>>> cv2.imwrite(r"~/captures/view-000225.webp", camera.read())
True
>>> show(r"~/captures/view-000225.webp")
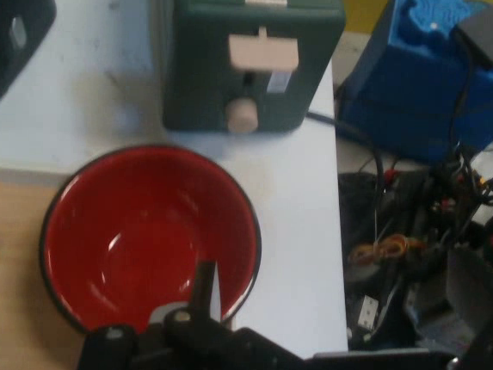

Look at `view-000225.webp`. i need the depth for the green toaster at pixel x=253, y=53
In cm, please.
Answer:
36.4
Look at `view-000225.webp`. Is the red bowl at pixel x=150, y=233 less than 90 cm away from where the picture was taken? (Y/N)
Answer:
Y
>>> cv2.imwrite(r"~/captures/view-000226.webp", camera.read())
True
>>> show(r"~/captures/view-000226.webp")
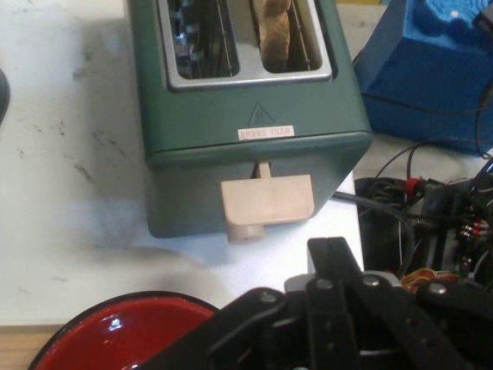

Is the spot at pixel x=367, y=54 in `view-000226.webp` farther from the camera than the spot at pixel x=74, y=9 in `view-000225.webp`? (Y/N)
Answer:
Y
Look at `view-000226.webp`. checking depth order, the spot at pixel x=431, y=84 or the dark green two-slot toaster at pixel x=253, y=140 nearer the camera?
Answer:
dark green two-slot toaster at pixel x=253, y=140
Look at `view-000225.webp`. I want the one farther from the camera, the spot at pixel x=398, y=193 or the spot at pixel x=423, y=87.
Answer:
spot at pixel x=423, y=87
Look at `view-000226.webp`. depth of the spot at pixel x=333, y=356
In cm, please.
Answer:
10.3
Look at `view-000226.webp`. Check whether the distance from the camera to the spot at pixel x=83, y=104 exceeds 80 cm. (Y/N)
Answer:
N
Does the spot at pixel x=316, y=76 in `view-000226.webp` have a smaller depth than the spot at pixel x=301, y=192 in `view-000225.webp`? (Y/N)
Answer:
Y
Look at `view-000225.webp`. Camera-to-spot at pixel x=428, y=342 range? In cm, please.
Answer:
75.2
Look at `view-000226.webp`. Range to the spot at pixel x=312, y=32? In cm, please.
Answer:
30.8
